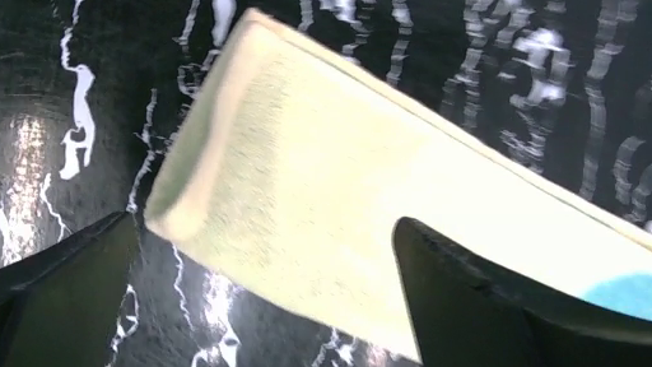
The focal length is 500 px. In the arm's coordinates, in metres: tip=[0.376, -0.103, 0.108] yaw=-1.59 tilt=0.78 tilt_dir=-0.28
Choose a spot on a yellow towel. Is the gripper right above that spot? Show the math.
Yellow towel: at (298, 159)
Going straight down, the gripper lands at: (217, 184)
Error right in the image ≈ 0.042 m
Error up in the image ≈ 0.011 m
Image right, in the arm's axes = (cos(yaw), sin(yaw)) = (cos(-1.59), sin(-1.59)) = (-0.019, -1.000)
Image up, in the arm's axes = (-sin(yaw), cos(yaw)) = (1.000, -0.019)
Move = error right × image right + error up × image up = 0.042 × (-0.019, -1.000) + 0.011 × (1.000, -0.019) = (0.010, -0.042) m
Target = tip + move = (0.376, -0.103) + (0.010, -0.042) = (0.386, -0.145) m
Distance to move = √(0.010² + (-0.042)²) = 0.043 m
Lined up (within 0.02 m)? 0.043 ≥ 0.02, so no
